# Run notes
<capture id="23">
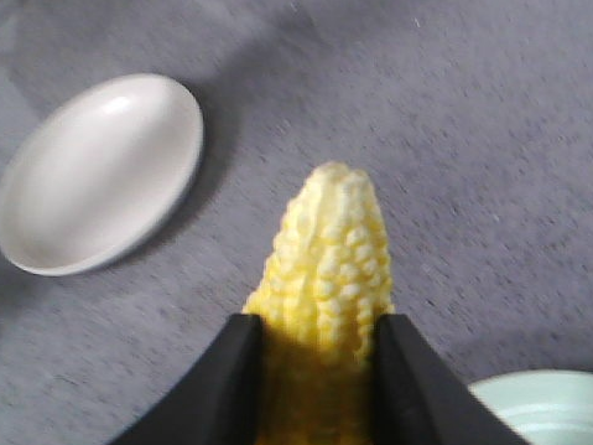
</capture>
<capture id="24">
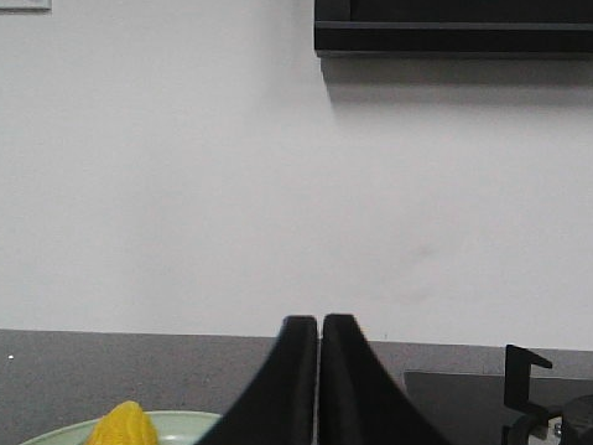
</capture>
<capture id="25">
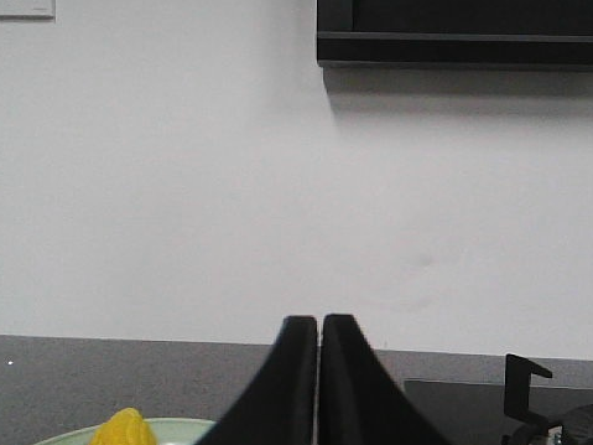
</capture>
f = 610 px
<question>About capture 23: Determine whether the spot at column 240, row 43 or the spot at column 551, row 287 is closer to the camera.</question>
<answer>spot at column 551, row 287</answer>
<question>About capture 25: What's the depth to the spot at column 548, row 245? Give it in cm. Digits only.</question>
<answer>70.7</answer>
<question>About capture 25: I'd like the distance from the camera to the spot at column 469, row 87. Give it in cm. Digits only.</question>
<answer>68.8</answer>
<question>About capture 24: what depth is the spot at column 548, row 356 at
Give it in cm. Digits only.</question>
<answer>69.6</answer>
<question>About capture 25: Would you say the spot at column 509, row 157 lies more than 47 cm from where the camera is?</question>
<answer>yep</answer>
